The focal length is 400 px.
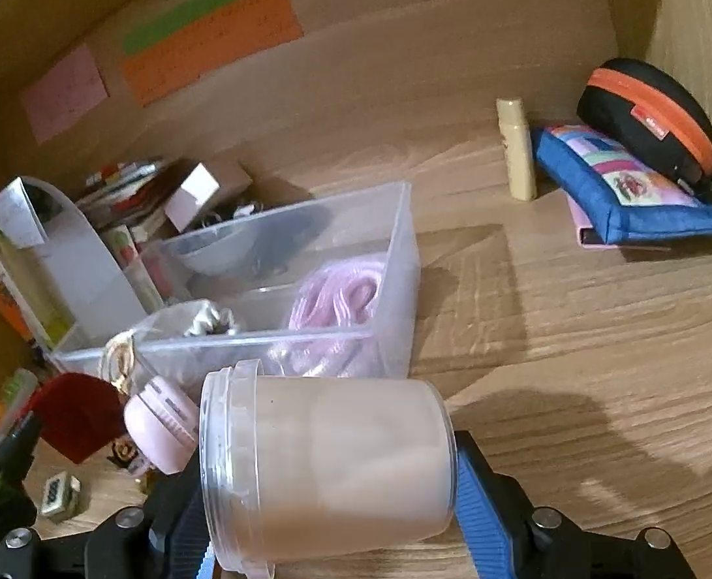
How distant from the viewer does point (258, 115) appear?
0.395 meters

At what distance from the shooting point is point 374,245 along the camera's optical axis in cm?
32.2

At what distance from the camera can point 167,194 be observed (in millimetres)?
398

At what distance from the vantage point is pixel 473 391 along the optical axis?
20.9 centimetres

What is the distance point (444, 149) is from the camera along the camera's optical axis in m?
0.399

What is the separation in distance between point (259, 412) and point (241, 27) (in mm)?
399

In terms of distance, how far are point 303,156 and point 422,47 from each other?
0.173m

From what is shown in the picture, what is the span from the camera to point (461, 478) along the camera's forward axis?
94 mm

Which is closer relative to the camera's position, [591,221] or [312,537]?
[312,537]

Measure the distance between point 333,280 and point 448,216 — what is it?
6.23 inches

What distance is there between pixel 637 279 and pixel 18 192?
20.07 inches

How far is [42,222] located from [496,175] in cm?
49.4

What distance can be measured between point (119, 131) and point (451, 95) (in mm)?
380

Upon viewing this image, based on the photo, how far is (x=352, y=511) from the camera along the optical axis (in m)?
0.088

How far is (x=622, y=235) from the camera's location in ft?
0.720

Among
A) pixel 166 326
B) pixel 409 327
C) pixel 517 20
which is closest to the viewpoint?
pixel 409 327

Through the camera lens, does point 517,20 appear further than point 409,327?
Yes

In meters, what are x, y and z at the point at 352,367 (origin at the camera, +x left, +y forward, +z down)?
(0.002, 0.183, 0.036)

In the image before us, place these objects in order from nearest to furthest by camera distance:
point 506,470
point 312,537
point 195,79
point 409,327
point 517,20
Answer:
point 312,537 < point 506,470 < point 409,327 < point 517,20 < point 195,79

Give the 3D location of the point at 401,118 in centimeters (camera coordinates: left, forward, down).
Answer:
(-4.7, 38.6, -17.6)

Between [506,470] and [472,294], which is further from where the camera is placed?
[472,294]

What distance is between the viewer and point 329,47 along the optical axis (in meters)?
0.350

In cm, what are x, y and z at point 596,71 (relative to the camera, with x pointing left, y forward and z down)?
(-21.6, 27.6, -20.2)
